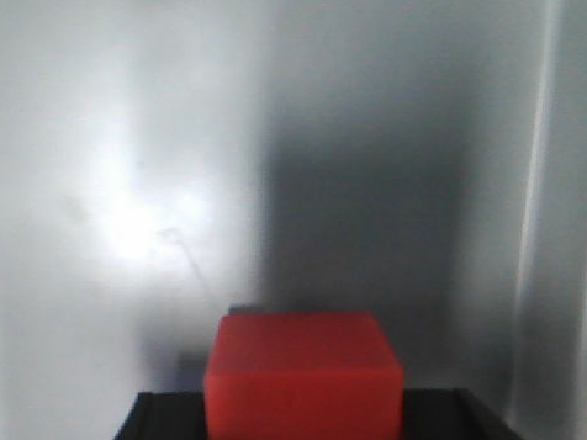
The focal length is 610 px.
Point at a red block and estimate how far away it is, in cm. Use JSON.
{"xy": [303, 395], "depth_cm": 11.0}
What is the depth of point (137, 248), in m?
0.141
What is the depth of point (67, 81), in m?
0.131
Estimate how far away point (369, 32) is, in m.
0.130
